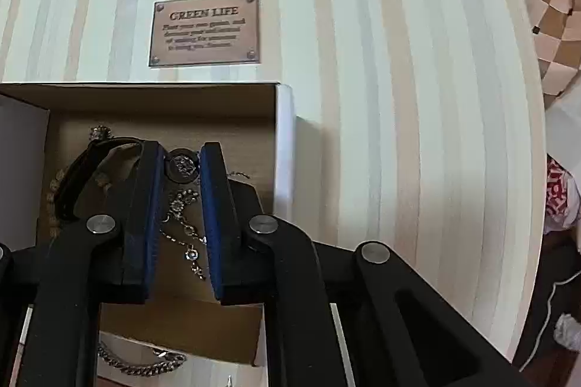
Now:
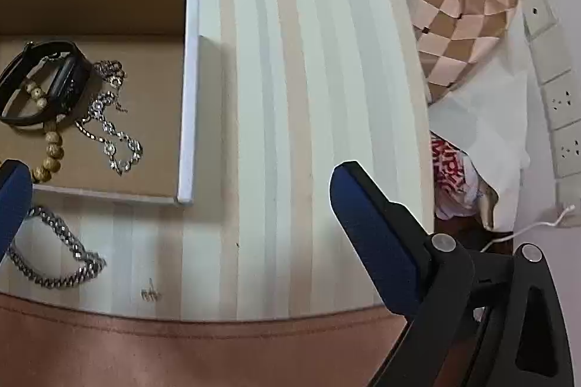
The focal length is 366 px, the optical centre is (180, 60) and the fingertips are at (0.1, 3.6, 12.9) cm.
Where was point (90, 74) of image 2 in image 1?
[167, 168]
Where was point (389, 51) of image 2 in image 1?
[513, 119]
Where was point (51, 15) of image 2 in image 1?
[119, 99]
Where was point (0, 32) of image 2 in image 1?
[64, 110]
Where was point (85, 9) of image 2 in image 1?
[159, 98]
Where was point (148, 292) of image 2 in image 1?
out of view
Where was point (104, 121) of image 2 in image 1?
[185, 224]
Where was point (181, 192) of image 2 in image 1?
[258, 360]
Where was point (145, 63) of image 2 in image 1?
[230, 152]
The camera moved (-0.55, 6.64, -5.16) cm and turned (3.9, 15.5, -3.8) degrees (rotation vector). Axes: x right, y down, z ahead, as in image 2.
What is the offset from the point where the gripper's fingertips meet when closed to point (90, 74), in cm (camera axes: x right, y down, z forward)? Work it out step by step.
Match in image 1: (167, 168)
Lens distortion: small
Without the rotation = (167, 168) rotated by (-3.9, -15.5, 3.8) degrees = (54, 198)
Parallax in y = 198 − 74 = 124 px
Pixels from centre = 198 − 60 = 138 px
Depth = (focal length × move down − pixels from centre × move ahead) / parallax = (366 × 6.64 − 138 × (-5.16)) / 124 = (2430.24 − (-712.08)) / 124 = 3142.32 / 124 = 25.3 cm
Right of the camera ≈ -6.4 cm
Down from the camera ≈ 1.0 cm
Offset = (right, down, depth) − fingertips = (-6.4, 1.0, 25.3) − (0.1, 3.6, 12.9) = (-6.5, -2.6, 12.4) cm
Between the fingers? no
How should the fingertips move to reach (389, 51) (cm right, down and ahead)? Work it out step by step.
Match in image 1: (513, 119)
Lens distortion: too large to triangulate
Depth ≈ 24.6 cm
Right of the camera ≈ 15.9 cm
Down from the camera ≈ -0.7 cm
Offset = (right, down, depth) − fingertips = (15.9, -0.7, 24.6) − (0.1, 3.6, 12.9) = (15.8, -4.3, 11.7) cm
Between the fingers? no
